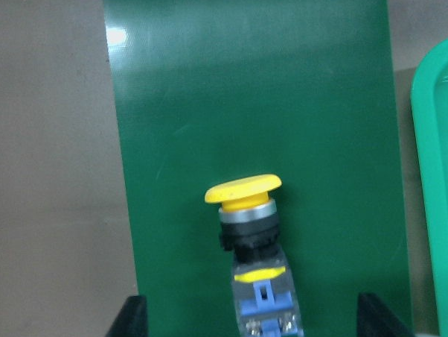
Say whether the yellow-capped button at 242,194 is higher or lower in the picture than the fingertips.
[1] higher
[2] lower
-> [1]
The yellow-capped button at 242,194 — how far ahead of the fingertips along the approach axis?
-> 0.3 in.
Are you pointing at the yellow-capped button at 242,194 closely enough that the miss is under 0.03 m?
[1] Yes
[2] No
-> [2]
